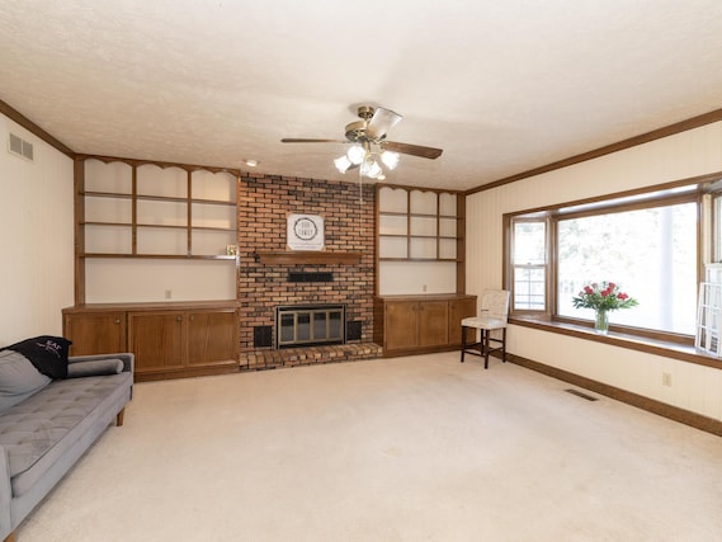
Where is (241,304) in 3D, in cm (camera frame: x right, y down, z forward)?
(-165, 46, 505)

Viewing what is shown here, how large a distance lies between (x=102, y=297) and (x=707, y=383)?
6.37m

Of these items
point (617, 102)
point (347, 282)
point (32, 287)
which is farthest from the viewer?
point (347, 282)

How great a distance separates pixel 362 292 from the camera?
225 inches

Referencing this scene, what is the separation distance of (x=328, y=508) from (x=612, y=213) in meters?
4.43

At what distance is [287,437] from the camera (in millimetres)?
2869

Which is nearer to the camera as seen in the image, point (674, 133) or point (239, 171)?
point (674, 133)

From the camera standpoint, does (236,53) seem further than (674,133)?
No

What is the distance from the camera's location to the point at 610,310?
4.04 metres

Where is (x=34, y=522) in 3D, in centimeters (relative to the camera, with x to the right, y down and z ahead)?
(-172, 133, 194)

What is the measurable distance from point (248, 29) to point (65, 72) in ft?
4.81

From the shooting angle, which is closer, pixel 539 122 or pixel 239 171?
pixel 539 122

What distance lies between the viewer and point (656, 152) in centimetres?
334

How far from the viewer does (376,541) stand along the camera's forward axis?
1.78m

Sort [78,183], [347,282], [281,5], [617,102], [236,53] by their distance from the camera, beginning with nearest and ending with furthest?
[281,5] < [236,53] < [617,102] < [78,183] < [347,282]

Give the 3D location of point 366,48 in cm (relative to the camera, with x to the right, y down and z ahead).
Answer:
(3, -130, 212)

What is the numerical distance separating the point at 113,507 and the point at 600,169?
4991 millimetres

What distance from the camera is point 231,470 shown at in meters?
2.41

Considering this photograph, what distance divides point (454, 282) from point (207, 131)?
14.8 feet

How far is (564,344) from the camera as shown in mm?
4301

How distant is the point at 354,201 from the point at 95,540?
472 cm

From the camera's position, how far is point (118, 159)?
445cm

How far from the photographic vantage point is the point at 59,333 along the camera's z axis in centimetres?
389
